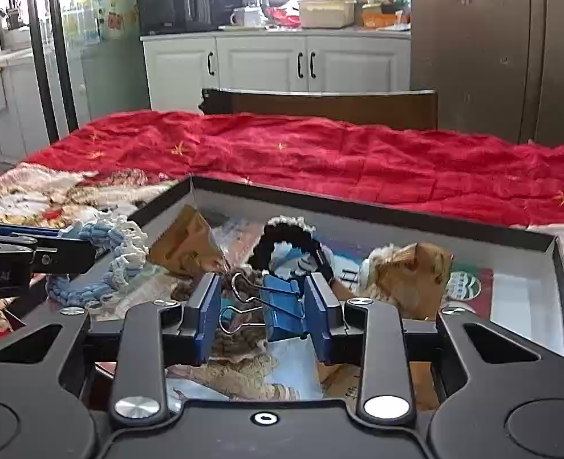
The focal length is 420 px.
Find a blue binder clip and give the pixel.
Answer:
(281, 306)

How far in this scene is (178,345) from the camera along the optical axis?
9.3cm

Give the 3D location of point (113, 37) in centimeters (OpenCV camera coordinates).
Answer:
(-89.2, -100.0, 195.8)

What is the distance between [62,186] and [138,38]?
77.76 inches

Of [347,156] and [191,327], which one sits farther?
[347,156]

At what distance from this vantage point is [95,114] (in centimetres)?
195.7

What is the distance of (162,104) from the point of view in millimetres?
2118

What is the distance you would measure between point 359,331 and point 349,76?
1741mm

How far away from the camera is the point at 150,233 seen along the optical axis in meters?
0.341

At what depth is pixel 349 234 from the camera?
33.4cm

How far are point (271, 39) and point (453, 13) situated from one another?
2.842 ft

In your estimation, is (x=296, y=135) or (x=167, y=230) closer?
(x=167, y=230)

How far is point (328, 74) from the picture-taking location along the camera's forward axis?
171.5 cm

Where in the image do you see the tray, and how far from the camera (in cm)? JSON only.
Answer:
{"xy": [558, 278], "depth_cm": 24.5}

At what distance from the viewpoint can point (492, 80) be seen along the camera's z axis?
1170 mm

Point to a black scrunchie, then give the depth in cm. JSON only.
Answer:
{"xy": [289, 241], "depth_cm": 30.5}

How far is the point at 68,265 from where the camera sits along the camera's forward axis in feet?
0.607

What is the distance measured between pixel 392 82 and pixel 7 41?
3173mm

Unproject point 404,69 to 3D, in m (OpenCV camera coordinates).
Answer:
(0.504, -0.637, 1.587)

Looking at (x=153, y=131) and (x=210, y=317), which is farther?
(x=153, y=131)
